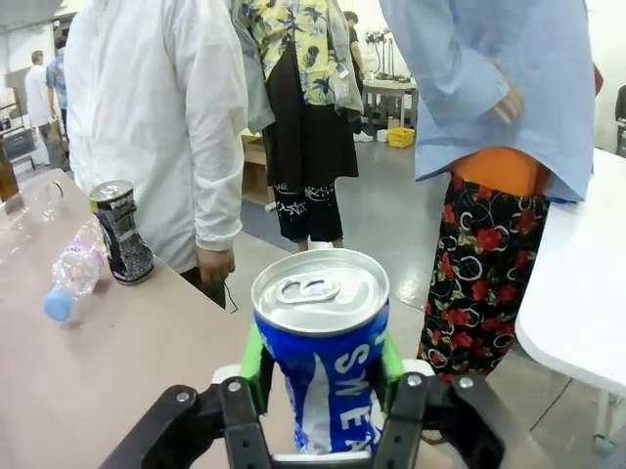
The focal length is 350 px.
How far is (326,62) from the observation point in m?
1.27

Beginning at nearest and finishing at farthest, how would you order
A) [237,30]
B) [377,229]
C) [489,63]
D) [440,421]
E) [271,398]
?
[440,421] → [271,398] → [489,63] → [237,30] → [377,229]

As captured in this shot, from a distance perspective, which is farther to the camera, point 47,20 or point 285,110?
point 47,20

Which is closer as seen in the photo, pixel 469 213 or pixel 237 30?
pixel 469 213

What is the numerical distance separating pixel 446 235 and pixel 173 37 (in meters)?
0.65

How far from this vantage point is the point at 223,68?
58.3 cm

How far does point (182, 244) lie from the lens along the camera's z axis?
28.21 inches

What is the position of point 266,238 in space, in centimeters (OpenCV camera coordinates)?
(-28.7, -1.8, 221.1)

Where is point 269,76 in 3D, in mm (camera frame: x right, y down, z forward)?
(-169, -656, 1289)

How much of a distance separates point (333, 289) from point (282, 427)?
15.9cm

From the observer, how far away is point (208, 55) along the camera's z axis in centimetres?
55.8

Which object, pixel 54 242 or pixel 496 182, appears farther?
pixel 496 182

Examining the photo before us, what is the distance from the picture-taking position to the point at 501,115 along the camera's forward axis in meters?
0.48

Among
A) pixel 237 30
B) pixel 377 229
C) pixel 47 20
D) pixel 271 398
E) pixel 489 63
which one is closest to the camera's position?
pixel 271 398

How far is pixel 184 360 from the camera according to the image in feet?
0.90

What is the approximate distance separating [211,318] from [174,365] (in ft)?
0.21

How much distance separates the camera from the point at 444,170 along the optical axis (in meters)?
0.63

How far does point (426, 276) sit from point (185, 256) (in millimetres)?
1549

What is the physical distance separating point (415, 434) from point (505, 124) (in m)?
0.56

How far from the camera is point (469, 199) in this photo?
0.60 meters

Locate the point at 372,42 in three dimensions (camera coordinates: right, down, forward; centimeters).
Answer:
(90.3, -299.2, 465.3)

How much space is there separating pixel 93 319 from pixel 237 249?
71.63 inches

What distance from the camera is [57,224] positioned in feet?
1.71
